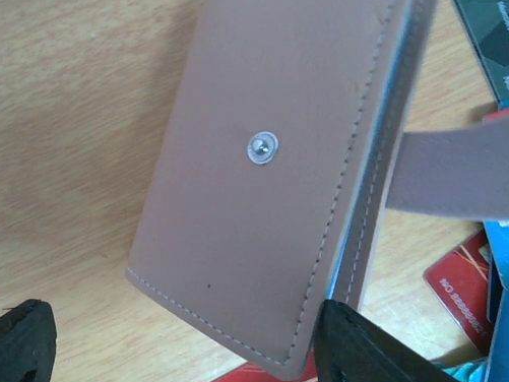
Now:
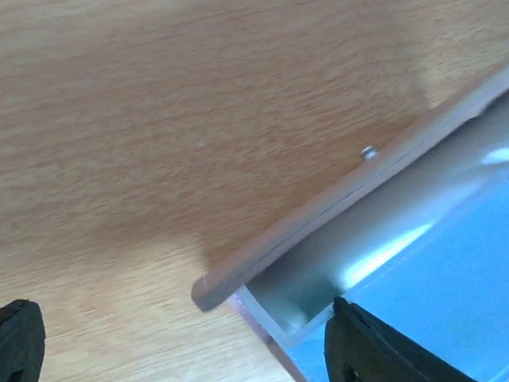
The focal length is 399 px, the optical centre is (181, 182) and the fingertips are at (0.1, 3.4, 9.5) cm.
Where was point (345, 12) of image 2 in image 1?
out of view
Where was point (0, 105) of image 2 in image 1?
out of view
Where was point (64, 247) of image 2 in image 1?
out of view
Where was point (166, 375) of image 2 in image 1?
[94, 254]
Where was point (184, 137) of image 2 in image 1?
[76, 31]
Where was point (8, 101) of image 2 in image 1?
out of view
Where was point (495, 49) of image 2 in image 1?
out of view
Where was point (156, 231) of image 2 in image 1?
[64, 120]
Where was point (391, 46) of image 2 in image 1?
out of view
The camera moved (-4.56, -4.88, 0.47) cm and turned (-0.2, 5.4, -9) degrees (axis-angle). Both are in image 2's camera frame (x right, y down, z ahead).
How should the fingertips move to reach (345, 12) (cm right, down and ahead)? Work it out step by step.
Match in image 1: out of view, so can't triangulate
Depth ≈ 14.8 cm
Right of the camera ≈ 6.2 cm
Down from the camera ≈ -6.4 cm
Offset = (right, down, depth) − fingertips = (6.2, -6.4, 14.8) − (0.1, 3.4, 9.5) = (6.1, -9.8, 5.3) cm
Is that point where the fingertips would close? no
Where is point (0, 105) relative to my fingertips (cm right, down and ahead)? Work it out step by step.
Match in image 1: out of view, so can't triangulate
Depth ≈ 13.5 cm
Right of the camera = (x − centre x) × depth ÷ focal length = (0 − 181) × 13.5 ÷ 399 = -6.1 cm
Down from the camera = (y − centre y) × depth ÷ focal length = (105 − 182) × 13.5 ÷ 399 = -2.6 cm
Offset = (right, down, depth) − fingertips = (-6.1, -2.6, 13.5) − (0.1, 3.4, 9.5) = (-6.2, -6.0, 4.0) cm
Is that point where the fingertips would close? no
